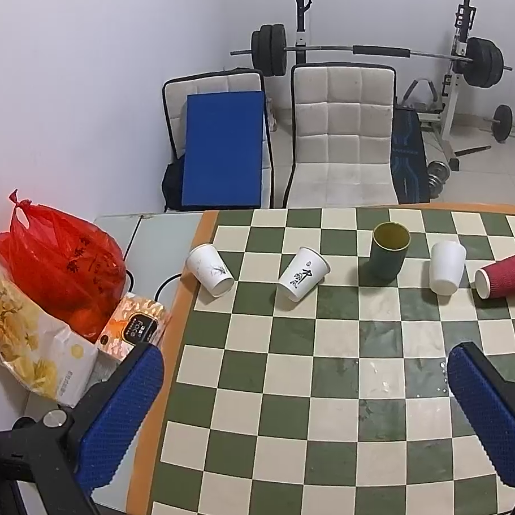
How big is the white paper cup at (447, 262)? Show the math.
True span ≈ 10.8 cm
Opposite edges: (444, 296), (449, 240)
Apparent span = √((449 − 444)² + (296 − 240)²) = 56 px
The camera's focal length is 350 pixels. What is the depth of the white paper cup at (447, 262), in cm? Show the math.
Depth = focal length × true span / apparent span = 350 × 10.8 / 56 = 67.5 cm
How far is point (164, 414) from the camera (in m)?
0.500
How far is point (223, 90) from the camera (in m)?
1.183
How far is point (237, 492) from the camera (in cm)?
41.9
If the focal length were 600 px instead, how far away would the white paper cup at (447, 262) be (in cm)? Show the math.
Depth = focal length × true span / apparent span = 600 × 10.8 / 56 = 115.7 cm
